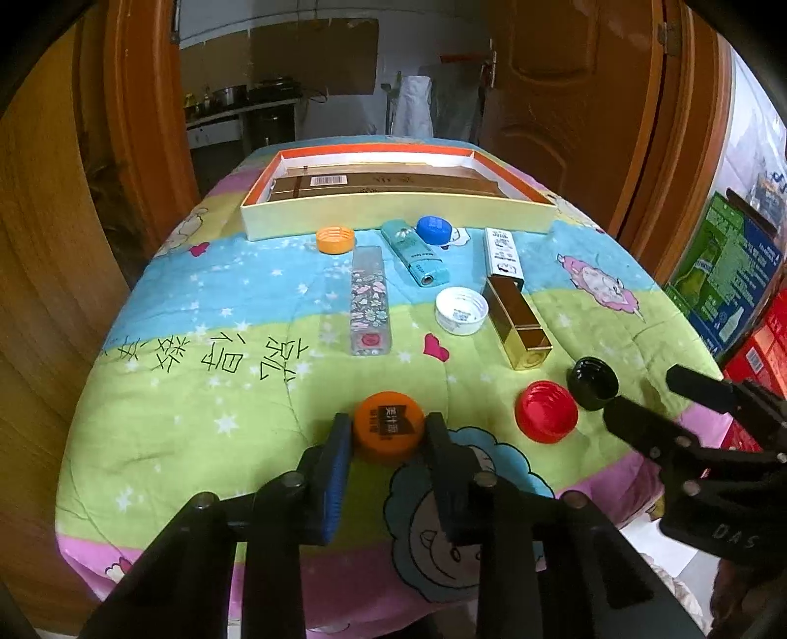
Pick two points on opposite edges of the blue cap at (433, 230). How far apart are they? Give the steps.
True size ≈ 3.0 cm
Edges: (415, 227), (451, 234)
Apparent size = sqrt((451 - 415)^2 + (234 - 227)^2) = 37 px
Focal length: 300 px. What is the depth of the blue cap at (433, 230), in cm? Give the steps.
Depth = focal length * true size / apparent size = 300 * 3.0 / 37 = 24.3 cm
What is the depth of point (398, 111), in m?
1.270
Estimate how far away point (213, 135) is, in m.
1.201
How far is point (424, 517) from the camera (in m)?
0.104
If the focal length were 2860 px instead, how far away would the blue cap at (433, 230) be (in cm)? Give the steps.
Depth = focal length * true size / apparent size = 2860 * 3.0 / 37 = 231.9 cm
